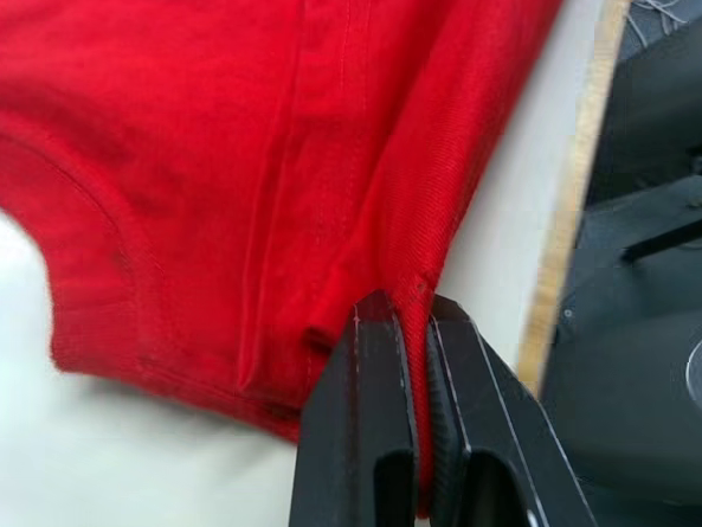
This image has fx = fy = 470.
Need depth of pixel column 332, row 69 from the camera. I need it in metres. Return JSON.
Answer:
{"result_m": 0.131}
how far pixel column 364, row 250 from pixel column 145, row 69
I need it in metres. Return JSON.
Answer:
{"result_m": 0.092}
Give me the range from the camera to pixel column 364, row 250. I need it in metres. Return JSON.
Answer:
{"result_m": 0.103}
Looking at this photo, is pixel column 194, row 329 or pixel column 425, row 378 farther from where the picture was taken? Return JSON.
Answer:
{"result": "pixel column 194, row 329"}
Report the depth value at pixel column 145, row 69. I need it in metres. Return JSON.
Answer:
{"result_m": 0.139}
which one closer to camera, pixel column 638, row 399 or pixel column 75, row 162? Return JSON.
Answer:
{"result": "pixel column 75, row 162"}
